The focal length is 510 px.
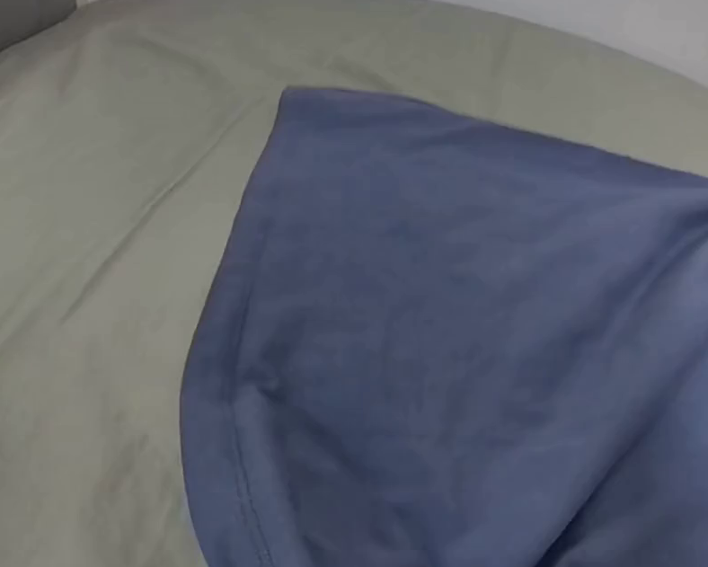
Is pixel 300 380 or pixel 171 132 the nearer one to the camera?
pixel 300 380

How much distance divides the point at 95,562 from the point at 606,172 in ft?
1.414

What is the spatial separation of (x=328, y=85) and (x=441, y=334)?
31.0 cm

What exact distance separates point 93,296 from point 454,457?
18.1 cm

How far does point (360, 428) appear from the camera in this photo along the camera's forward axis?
18.7cm

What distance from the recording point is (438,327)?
23.1 centimetres

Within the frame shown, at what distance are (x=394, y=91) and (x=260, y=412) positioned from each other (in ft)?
1.192

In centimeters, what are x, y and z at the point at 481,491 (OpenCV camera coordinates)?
(4.7, 7.3, 16.9)

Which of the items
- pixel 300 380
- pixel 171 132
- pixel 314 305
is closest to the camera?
pixel 300 380

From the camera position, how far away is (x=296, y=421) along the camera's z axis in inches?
7.24

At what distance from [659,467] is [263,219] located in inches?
9.14

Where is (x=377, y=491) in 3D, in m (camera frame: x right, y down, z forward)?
(0.009, 0.072, 0.168)

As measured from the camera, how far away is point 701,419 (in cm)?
20.9

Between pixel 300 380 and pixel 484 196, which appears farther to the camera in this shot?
pixel 484 196

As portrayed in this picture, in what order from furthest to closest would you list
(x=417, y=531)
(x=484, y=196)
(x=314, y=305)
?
(x=484, y=196), (x=314, y=305), (x=417, y=531)

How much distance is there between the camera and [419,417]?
0.193m

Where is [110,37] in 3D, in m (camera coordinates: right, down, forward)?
(-0.321, -0.363, 0.626)

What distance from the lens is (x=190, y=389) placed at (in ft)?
0.626

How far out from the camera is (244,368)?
0.659 ft

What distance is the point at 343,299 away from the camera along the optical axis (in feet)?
0.781

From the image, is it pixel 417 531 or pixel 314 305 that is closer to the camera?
pixel 417 531

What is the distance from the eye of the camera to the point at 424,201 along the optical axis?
312 millimetres

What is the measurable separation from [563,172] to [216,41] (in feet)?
1.388
